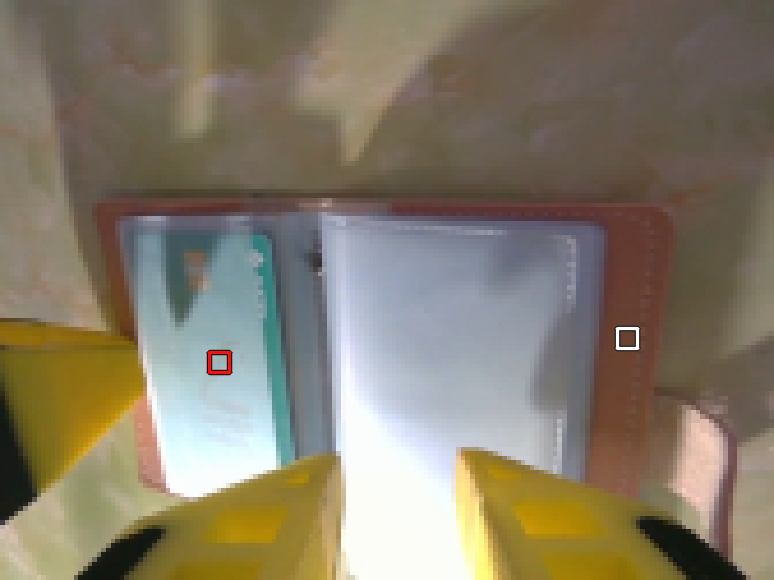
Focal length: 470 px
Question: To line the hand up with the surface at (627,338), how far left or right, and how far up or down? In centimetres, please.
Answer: 4.9 cm right, 2.0 cm up

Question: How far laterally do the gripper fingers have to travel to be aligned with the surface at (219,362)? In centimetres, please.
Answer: 5.2 cm left

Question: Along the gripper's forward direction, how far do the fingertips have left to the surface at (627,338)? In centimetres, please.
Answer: approximately 1.8 cm

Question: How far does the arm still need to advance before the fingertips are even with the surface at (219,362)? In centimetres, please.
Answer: approximately 4.7 cm

